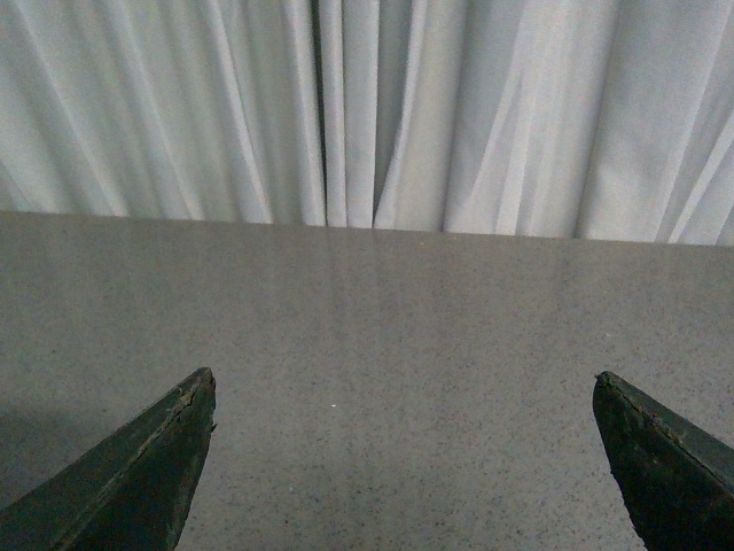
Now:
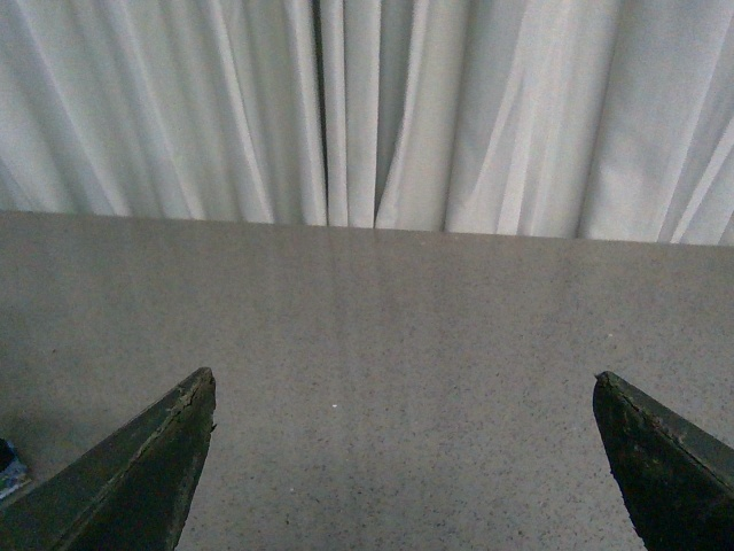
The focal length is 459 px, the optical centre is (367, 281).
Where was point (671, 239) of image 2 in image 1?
[669, 239]
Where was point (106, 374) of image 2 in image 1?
[105, 374]
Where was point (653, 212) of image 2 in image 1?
[650, 213]
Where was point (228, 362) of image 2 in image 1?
[227, 362]
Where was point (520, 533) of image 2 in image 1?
[518, 532]
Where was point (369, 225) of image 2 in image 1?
[368, 225]
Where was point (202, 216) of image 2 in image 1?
[201, 216]
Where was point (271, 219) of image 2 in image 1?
[270, 220]
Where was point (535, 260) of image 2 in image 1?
[533, 260]
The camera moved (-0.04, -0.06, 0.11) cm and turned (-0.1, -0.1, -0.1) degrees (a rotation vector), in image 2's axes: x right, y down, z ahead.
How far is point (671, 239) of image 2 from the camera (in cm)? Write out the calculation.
In image 1: (669, 239)
Lens distortion: small
Without the rotation = (669, 239) rotated by (0.1, 0.1, 0.1) degrees = (670, 239)
Disparity in x = 670 - 671 = -1 px, too small to triangulate
Estimated depth: about 59.4 cm
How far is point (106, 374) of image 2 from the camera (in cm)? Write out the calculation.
In image 1: (105, 374)
Lens distortion: small
Without the rotation = (105, 374) rotated by (0.1, 0.1, 0.1) degrees = (106, 373)
Disparity in y = 373 - 374 = -1 px, too small to triangulate
Estimated depth: about 43.2 cm
